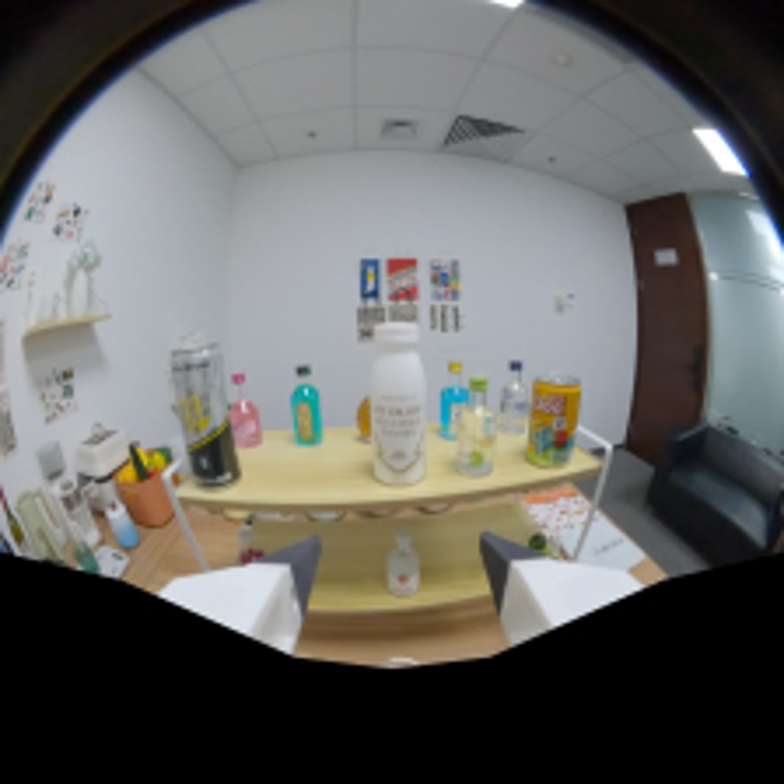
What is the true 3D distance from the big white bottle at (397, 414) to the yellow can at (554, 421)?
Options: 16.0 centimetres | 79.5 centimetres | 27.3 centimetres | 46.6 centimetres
16.0 centimetres

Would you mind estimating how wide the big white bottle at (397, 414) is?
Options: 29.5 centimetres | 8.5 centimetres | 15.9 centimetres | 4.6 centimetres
4.6 centimetres

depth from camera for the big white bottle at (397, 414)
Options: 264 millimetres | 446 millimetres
264 millimetres

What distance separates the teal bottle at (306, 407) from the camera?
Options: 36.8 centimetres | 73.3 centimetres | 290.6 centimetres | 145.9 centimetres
36.8 centimetres

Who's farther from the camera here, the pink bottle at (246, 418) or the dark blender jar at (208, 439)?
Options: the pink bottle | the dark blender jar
the pink bottle

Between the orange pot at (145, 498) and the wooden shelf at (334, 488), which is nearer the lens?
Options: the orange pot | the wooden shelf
the wooden shelf

